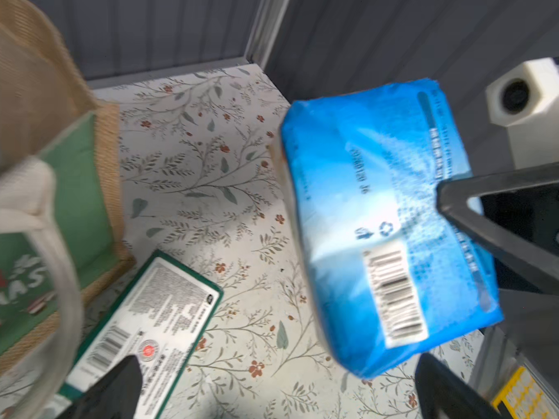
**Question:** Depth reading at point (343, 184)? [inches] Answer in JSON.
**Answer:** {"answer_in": 5.4}

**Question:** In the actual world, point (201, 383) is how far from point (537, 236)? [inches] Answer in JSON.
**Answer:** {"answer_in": 12.6}

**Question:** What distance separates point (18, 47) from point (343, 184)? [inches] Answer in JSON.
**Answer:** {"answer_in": 8.6}

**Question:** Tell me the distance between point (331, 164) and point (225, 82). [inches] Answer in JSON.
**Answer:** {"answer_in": 19.1}

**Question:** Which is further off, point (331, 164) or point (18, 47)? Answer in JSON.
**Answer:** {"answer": "point (18, 47)"}

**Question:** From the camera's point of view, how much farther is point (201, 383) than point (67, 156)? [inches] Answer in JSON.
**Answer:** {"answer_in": 5.9}

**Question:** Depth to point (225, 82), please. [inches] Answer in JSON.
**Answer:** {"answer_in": 21.7}

